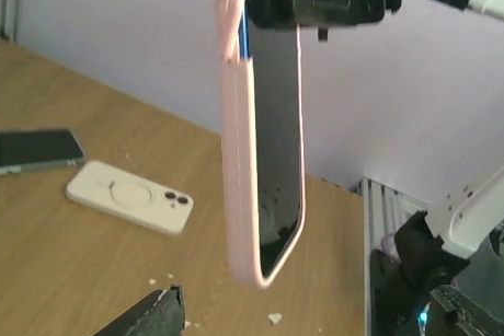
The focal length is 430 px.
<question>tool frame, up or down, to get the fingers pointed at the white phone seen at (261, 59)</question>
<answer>Up.</answer>
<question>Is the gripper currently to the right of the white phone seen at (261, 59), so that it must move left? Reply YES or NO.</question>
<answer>YES.</answer>
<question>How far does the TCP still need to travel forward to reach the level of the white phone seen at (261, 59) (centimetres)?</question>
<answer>Approximately 9.4 cm.</answer>
